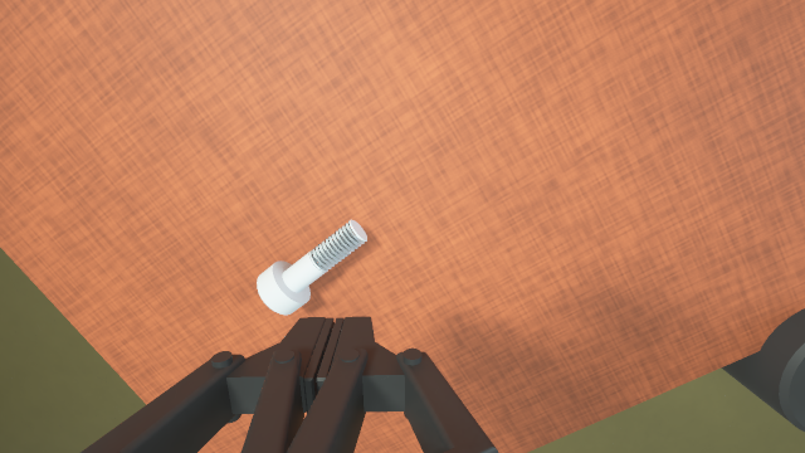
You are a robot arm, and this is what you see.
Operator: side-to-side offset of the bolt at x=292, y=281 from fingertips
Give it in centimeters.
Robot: left: 4.3 centimeters
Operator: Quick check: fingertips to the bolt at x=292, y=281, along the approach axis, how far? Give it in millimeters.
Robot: 94 millimeters
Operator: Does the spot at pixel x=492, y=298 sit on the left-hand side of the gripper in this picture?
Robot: no
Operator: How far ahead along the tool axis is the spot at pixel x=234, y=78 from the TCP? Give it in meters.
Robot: 0.121 meters
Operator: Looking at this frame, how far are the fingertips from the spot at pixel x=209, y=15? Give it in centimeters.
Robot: 18.8 centimeters
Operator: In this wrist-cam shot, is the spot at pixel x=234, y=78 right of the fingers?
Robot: no
